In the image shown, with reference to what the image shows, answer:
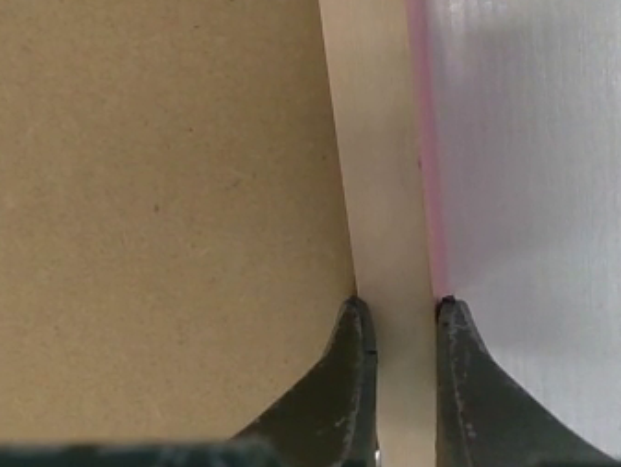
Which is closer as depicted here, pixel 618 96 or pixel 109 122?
pixel 618 96

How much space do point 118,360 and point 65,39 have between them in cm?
7.6

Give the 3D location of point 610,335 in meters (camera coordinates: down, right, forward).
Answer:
(0.022, 0.064, 0.147)

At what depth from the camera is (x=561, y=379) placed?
15.4 centimetres

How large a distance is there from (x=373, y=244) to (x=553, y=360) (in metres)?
0.049

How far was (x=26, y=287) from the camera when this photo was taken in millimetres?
183

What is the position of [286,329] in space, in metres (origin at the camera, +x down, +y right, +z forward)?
(0.022, -0.005, 0.169)

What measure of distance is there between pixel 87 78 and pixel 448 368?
101mm

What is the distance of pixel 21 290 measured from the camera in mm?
184

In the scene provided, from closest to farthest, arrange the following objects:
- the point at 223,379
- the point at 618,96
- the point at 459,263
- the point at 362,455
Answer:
the point at 362,455 < the point at 618,96 < the point at 459,263 < the point at 223,379

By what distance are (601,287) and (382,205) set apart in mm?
50

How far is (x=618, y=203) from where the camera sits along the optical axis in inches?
5.41

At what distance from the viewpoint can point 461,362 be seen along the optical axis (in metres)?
0.106

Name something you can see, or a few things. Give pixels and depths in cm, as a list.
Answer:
- thin pale rail (363, 58): 13.5 cm

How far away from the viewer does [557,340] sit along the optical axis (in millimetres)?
151

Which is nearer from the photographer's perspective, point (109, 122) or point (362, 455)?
point (362, 455)

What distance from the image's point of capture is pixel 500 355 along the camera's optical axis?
0.513ft

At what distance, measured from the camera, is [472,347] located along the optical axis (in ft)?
0.370
